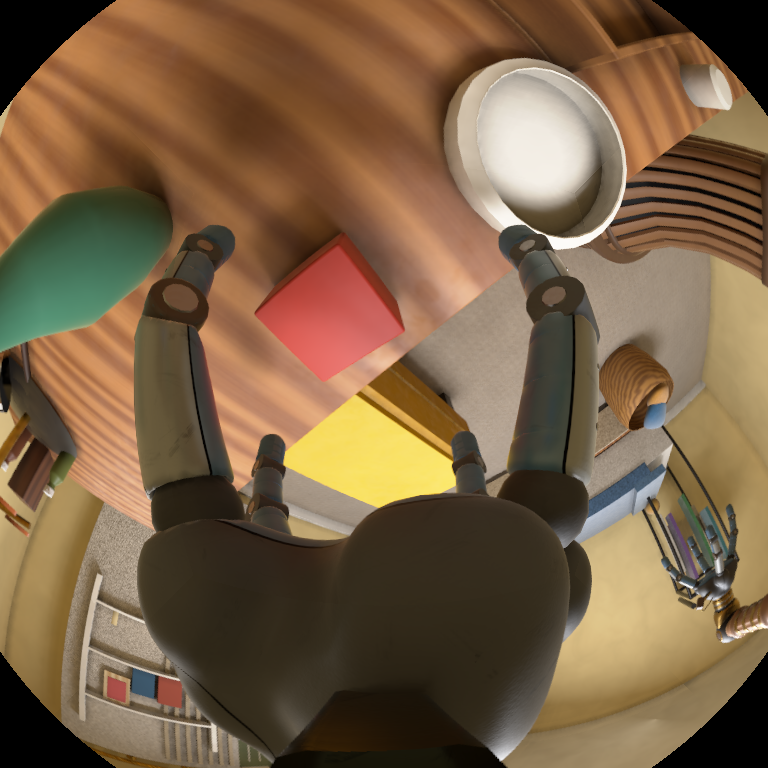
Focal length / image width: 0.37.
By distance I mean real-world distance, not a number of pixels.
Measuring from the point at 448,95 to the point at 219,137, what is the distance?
16.0 centimetres

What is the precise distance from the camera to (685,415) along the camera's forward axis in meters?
1.699

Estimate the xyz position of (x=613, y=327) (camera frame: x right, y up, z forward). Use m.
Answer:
(1.331, 0.328, 1.234)

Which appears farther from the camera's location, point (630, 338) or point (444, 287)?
point (630, 338)

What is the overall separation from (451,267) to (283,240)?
0.127m

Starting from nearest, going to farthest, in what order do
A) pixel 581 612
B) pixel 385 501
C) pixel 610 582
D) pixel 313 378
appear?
pixel 581 612, pixel 313 378, pixel 385 501, pixel 610 582

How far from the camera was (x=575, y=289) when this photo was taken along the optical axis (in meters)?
0.069

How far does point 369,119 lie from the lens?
0.127m

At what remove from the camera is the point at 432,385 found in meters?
1.412

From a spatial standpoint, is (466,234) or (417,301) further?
(417,301)

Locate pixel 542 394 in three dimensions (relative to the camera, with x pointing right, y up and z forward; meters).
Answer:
(0.038, -0.003, 0.061)

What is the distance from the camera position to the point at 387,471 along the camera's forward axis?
3.341 feet

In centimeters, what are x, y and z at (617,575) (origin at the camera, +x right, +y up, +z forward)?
(213.8, -175.3, 151.2)

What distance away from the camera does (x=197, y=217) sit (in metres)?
0.154

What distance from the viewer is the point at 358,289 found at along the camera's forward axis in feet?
0.515

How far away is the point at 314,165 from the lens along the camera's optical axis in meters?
0.145

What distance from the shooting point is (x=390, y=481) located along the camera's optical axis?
1.066 meters

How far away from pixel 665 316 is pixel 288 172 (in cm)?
223.7

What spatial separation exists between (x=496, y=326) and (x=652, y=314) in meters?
1.200

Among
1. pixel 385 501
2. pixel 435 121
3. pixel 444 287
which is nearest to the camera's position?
pixel 435 121

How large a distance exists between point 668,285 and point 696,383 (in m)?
1.775

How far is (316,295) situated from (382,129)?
0.407 feet

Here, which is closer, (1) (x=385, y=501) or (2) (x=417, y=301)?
(2) (x=417, y=301)
